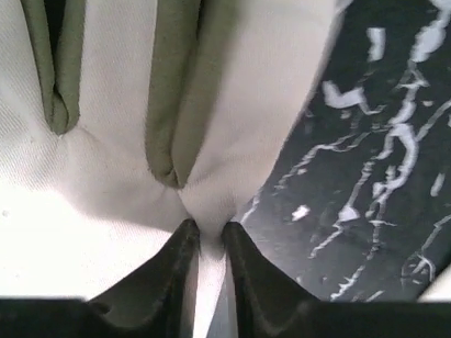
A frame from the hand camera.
> how much to nudge the hand left or right for the fabric at (18, 183)
2.5 inches to the left
> What is the distance between the camera and the fabric at (18, 183)?
approx. 5.5 inches
